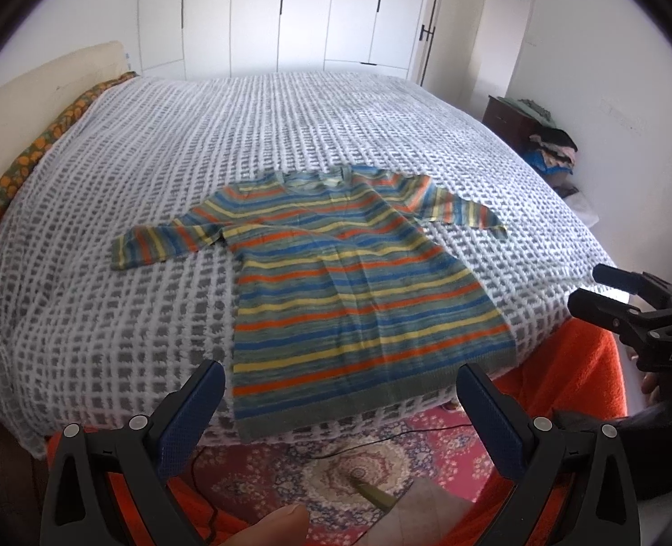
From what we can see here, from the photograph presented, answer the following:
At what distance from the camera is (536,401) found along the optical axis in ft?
0.919

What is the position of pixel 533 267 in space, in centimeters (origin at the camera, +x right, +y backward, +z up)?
(39.9, -46.0, 1.6)

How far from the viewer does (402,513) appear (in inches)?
8.27

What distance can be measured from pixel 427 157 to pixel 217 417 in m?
0.768

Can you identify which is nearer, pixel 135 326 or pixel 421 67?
pixel 135 326

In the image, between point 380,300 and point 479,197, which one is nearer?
point 380,300

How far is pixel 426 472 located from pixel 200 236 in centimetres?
81.4

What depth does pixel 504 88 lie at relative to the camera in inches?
83.94

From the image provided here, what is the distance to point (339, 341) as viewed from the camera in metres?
0.335

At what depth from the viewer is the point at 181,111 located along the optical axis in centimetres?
84.8

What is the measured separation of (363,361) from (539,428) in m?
0.269

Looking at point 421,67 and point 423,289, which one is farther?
point 421,67

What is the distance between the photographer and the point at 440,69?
7.475 feet

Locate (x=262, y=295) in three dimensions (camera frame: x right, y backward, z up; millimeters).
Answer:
(-100, -371, -31)

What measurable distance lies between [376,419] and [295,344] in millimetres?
139

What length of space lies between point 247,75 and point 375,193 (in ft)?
6.864

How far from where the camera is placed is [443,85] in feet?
7.993

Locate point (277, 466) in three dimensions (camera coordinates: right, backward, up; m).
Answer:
(-0.158, -0.595, -0.510)

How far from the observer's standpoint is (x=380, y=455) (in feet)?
2.091

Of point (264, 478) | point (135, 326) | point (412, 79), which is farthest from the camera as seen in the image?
point (412, 79)

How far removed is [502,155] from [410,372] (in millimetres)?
923

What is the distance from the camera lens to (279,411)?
27.7 cm

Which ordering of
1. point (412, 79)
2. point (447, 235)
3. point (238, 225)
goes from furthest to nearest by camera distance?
point (412, 79)
point (447, 235)
point (238, 225)
